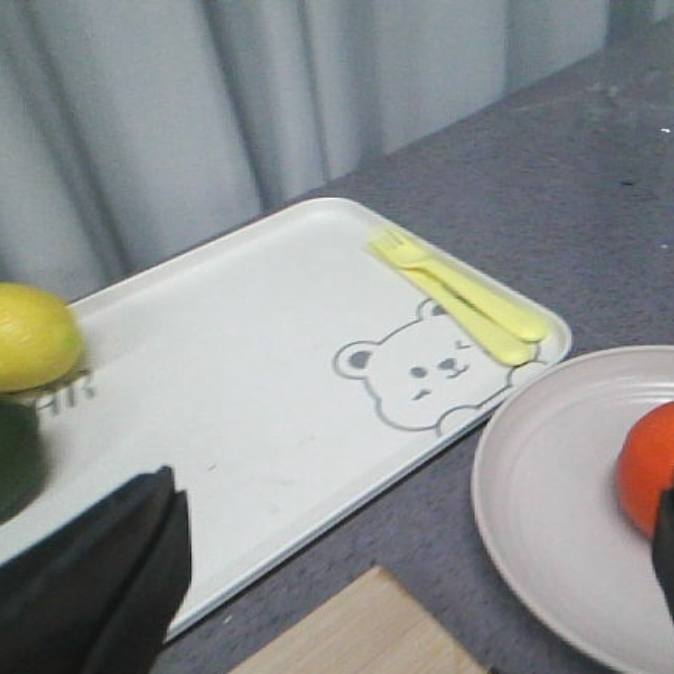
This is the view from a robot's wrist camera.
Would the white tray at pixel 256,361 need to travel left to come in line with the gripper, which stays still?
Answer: no
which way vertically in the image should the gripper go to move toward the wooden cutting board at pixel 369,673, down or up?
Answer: down
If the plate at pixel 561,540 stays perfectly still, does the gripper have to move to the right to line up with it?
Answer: yes
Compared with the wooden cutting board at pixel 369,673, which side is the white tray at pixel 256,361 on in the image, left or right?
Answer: left
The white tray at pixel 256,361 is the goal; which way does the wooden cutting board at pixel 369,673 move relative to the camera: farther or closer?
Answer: farther
